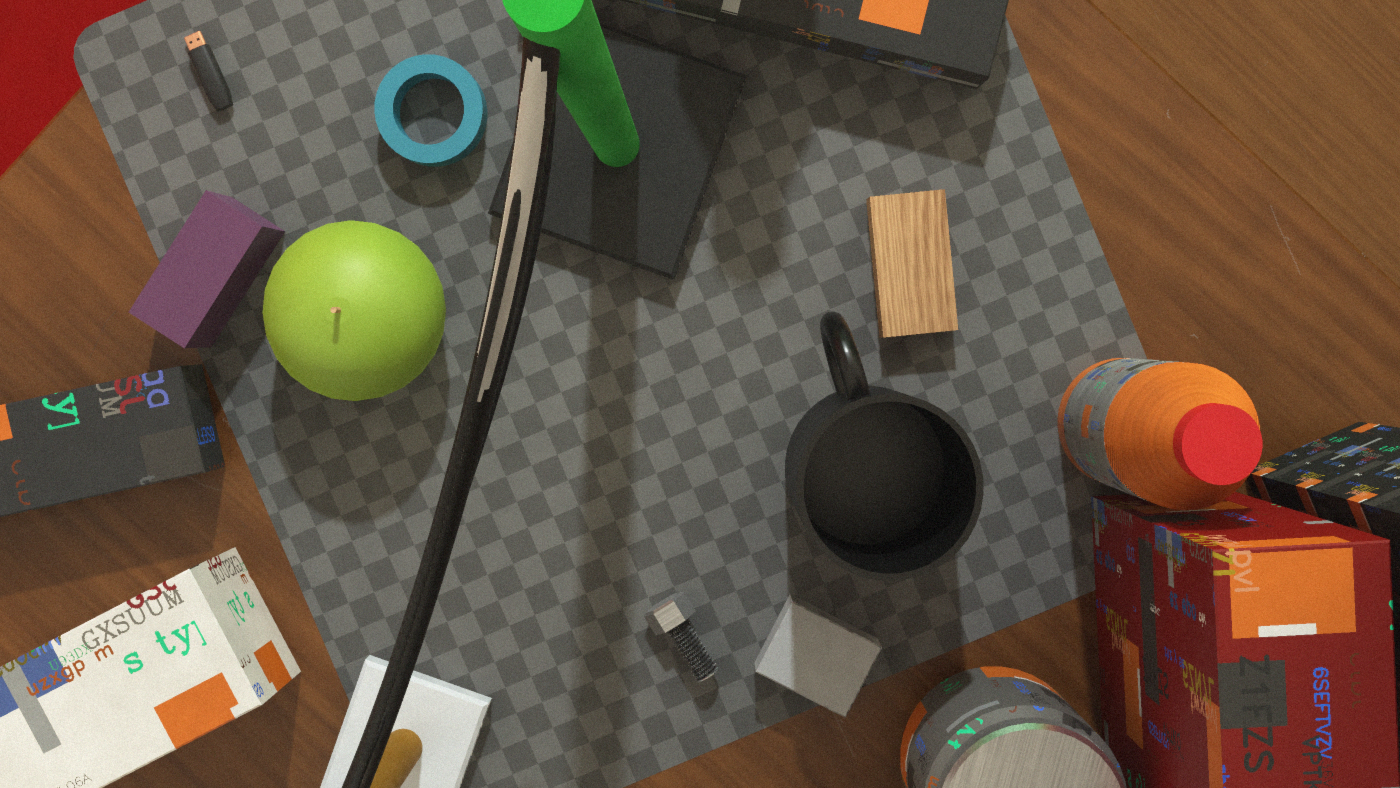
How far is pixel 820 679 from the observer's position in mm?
819

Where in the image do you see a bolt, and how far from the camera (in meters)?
(681, 633), 0.829 meters

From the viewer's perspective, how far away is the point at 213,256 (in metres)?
0.793

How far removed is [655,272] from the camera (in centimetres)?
82.3

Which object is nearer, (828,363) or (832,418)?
(832,418)

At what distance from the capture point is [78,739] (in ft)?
2.520

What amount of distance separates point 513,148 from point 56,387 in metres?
0.404

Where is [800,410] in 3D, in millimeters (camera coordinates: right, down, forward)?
(46, 8, 839)

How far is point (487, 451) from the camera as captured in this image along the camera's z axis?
84.0 centimetres

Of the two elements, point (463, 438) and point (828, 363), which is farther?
point (828, 363)

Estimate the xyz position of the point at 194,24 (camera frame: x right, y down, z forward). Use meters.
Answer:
(-0.231, -0.169, 0.833)

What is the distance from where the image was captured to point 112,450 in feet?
2.638

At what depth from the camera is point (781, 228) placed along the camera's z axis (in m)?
0.836

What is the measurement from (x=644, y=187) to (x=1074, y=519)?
9.84 inches

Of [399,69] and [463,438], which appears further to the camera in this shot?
[399,69]

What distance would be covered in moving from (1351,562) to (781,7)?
1.105ft

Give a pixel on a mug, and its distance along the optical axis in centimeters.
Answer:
(880, 473), 83.6 centimeters

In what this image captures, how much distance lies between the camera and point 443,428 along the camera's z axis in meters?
0.839

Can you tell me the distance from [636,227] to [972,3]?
17.8cm
